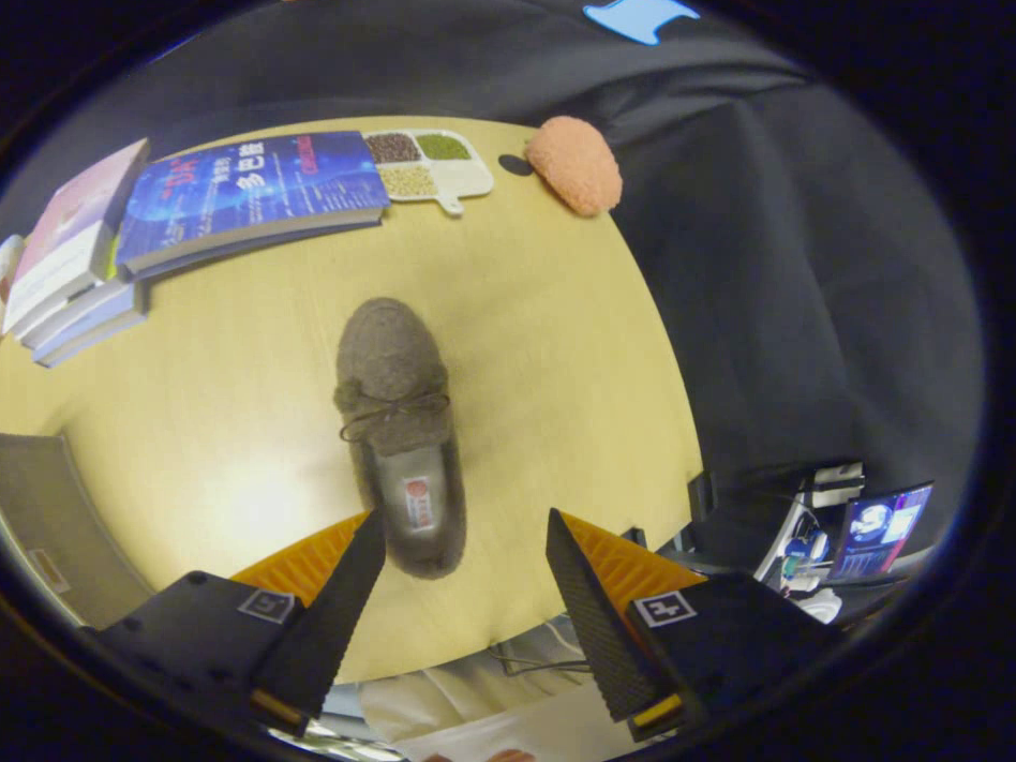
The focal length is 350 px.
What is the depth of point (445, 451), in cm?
22.5
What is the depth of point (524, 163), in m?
0.44
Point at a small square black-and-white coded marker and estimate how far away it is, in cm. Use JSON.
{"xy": [270, 604], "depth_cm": 5.9}
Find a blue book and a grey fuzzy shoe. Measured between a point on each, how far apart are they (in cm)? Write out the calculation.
Blue book: pixel (245, 195), depth ≈ 21.8 cm
Grey fuzzy shoe: pixel (389, 369), depth ≈ 22.8 cm
Difference in the image plane ≈ 24.5 cm
Depth difference = 22.8 - 21.8 = 1.0 cm
Total distance = √(difference in the image plane² + depth difference²) = √(24.5² + 1.0²) = 24.5 cm
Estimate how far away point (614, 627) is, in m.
0.06
